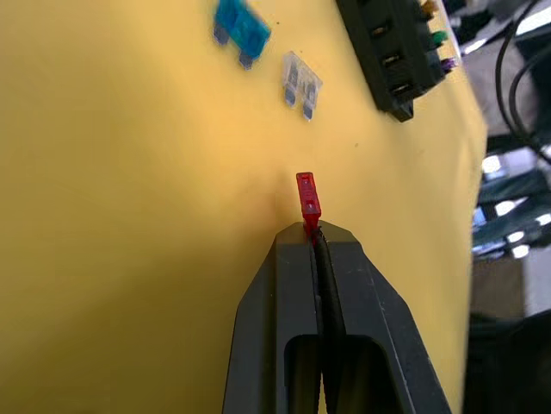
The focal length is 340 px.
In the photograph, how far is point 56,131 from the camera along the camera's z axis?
62 mm

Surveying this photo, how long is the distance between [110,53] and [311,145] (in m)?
0.07

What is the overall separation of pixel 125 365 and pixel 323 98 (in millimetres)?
114

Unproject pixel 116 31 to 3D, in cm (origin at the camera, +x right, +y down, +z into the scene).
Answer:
(-3.6, -3.8, 7.6)

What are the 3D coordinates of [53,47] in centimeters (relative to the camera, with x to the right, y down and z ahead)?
(-4.3, -3.0, 6.5)

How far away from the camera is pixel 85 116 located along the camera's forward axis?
6.7cm

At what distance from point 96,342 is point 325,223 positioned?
0.06 m

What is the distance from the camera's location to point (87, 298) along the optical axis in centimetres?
6.0

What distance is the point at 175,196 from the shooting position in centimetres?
7.7

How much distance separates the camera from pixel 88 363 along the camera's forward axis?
0.06 meters

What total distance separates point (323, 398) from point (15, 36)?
0.11 meters

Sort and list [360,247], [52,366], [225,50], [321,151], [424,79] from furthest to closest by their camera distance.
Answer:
[424,79], [321,151], [225,50], [360,247], [52,366]

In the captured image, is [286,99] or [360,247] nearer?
[360,247]

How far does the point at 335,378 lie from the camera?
2.47 inches

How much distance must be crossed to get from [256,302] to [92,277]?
0.100ft

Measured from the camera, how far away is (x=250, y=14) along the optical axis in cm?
10.4

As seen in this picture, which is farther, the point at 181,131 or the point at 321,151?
the point at 321,151

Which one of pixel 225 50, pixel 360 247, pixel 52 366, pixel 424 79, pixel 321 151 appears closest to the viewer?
pixel 52 366

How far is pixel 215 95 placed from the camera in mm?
94

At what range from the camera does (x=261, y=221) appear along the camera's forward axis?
9.5cm

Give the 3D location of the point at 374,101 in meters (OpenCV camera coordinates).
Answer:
(0.052, -0.053, 0.179)

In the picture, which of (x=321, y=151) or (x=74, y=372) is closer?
(x=74, y=372)
